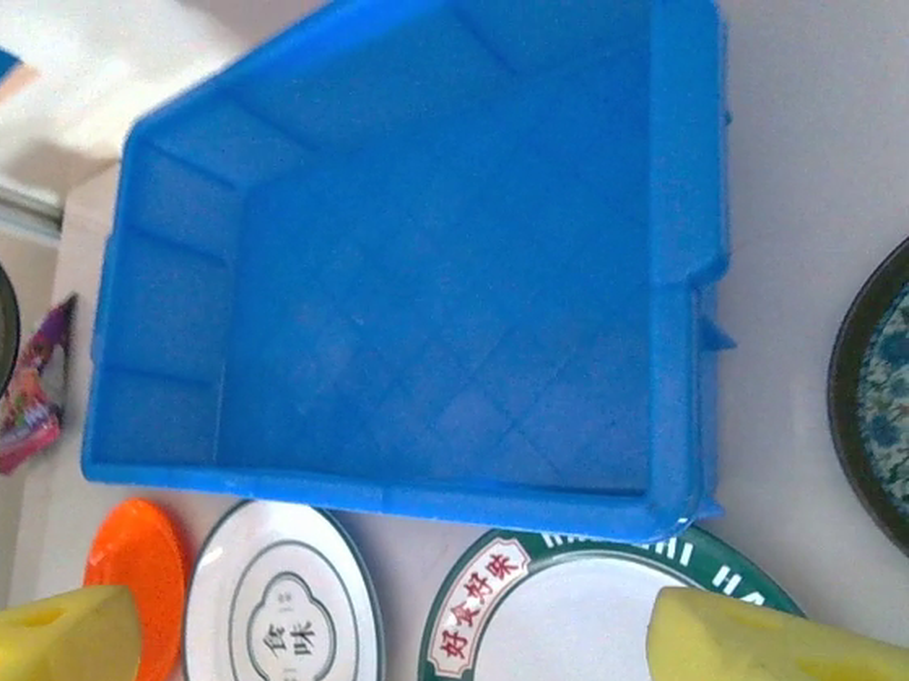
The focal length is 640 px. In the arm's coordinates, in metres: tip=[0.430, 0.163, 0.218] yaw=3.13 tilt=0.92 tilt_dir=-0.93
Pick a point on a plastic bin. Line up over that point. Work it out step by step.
Plastic bin: at (415, 251)
Spot straight below the gripper: (712, 567)
Offset right in the image ≈ -0.144 m
Offset up in the image ≈ 0.171 m
Image right, in the arm's axes = (cos(yaw), sin(yaw)) = (cos(3.13), sin(3.13)) = (-1.000, 0.012)
Image up, in the arm's axes = (-sin(yaw), cos(yaw)) = (-0.012, -1.000)
Move = offset right × image right + offset up × image up = -0.144 × (-1.000, 0.012) + 0.171 × (-0.012, -1.000) = (0.142, -0.173) m
Target = tip + move = (0.430, 0.163) + (0.142, -0.173) = (0.572, -0.010) m
Length of the move = √(0.142² + (-0.173)²) = 0.224 m
Already lined up (within 0.02 m)? 0.224 ≥ 0.02, so no
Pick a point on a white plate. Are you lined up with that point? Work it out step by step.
White plate: at (282, 642)
Spot straight below the gripper: (712, 567)
Offset right in the image ≈ -0.251 m
Offset up in the image ≈ -0.055 m
Image right, in the arm's axes = (cos(yaw), sin(yaw)) = (cos(3.13), sin(3.13)) = (-1.000, 0.012)
Image up, in the arm's axes = (-sin(yaw), cos(yaw)) = (-0.012, -1.000)
Move = offset right × image right + offset up × image up = -0.251 × (-1.000, 0.012) + (-0.055) × (-0.012, -1.000) = (0.252, 0.052) m
Target = tip + move = (0.430, 0.163) + (0.252, 0.052) = (0.682, 0.215) m
Length of the move = √(0.252² + 0.052²) = 0.257 m
Lined up (within 0.02 m)? 0.257 ≥ 0.02, so no
